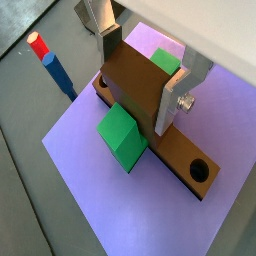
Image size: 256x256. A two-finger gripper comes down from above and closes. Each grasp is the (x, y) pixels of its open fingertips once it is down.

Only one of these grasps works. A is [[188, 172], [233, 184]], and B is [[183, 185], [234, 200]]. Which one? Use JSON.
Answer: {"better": "A", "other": "slips"}

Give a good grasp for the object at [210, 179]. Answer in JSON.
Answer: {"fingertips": [[188, 175], [230, 165]]}

